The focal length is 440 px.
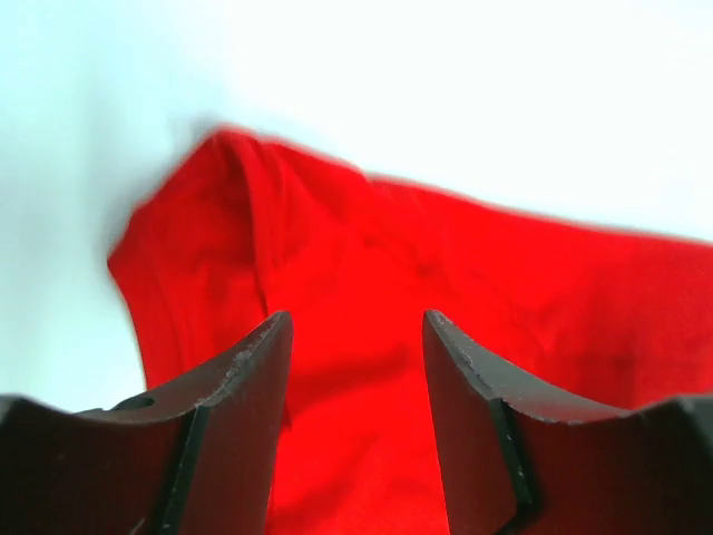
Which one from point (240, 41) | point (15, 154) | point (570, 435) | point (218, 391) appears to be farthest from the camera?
point (240, 41)

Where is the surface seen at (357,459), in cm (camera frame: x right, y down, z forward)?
(-0.1, 11.1, 24.2)

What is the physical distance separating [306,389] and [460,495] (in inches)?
5.67

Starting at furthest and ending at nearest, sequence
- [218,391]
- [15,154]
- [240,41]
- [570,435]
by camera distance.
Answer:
[240,41] > [15,154] > [218,391] > [570,435]

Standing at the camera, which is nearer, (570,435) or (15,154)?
(570,435)

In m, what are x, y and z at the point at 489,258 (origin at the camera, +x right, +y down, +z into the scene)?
(0.084, -0.004, 0.274)

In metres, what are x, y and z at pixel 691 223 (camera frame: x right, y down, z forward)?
(0.278, -0.034, 0.350)

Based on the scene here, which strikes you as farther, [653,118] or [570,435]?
[653,118]

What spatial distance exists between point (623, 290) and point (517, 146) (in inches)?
5.39

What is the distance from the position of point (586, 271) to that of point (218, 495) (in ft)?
0.98

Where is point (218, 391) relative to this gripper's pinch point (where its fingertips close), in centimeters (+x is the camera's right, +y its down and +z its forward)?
(-2.4, 0.6, -7.1)

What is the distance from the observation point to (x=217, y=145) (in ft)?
0.69

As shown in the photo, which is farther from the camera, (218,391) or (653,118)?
(653,118)

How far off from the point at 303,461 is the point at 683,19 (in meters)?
0.44

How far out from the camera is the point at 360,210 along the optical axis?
0.24 meters

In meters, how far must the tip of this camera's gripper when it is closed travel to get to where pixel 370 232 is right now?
0.10

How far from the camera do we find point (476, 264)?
0.27 m

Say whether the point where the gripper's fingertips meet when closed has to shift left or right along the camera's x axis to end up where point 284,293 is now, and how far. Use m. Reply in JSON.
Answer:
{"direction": "left", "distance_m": 0.037}

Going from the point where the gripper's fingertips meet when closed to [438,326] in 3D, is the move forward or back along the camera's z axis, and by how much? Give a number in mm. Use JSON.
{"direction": "back", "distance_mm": 22}

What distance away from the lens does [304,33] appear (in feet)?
0.78

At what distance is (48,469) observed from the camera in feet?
0.13

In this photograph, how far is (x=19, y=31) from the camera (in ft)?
0.63

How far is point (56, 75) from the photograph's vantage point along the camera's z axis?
197 millimetres

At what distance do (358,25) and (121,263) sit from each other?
184 millimetres

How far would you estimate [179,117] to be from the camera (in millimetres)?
216

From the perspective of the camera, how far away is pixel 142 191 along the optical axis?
0.690ft

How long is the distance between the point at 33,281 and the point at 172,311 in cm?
6.2
